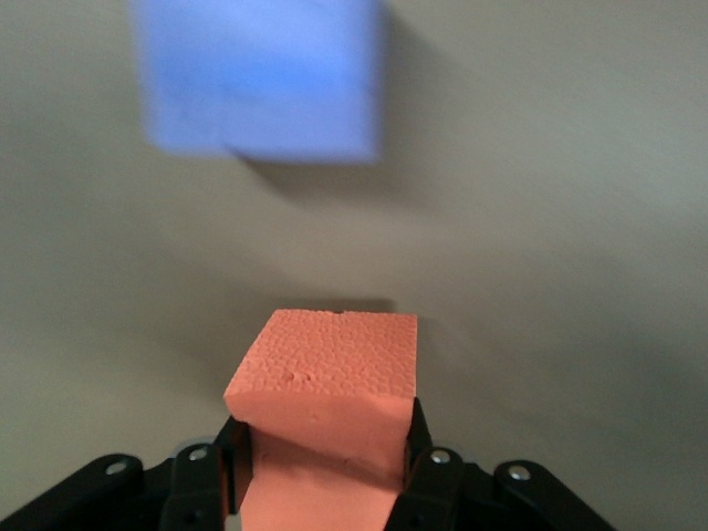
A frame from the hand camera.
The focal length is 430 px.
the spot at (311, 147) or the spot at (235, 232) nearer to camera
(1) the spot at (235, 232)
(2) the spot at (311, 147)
2
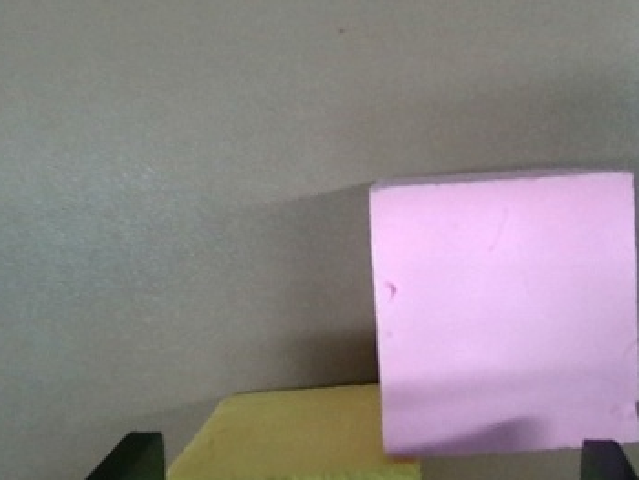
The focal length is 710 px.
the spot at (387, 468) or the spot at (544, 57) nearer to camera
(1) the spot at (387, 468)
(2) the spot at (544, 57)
1
